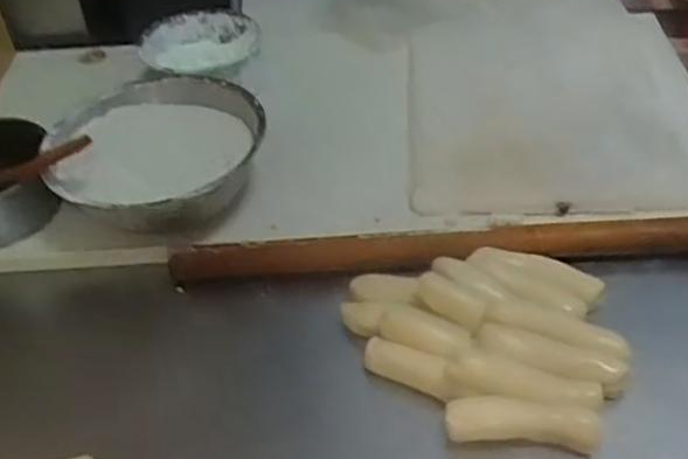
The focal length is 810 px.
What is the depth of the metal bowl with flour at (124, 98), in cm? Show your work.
Opposite edges: (42, 146), (260, 146)
Actual size ≈ 21.0 cm
Size in pixels = 260 - 42 = 218 px
Depth = focal length * actual size / size in pixels = 810 * 21.0 / 218 = 78.0 cm
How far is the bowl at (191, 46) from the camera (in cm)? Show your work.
Opposite edges: (139, 42), (259, 42)
Actual size ≈ 13.3 cm
Size in pixels = 259 - 139 = 120 px
Depth = focal length * actual size / size in pixels = 810 * 13.3 / 120 = 89.8 cm
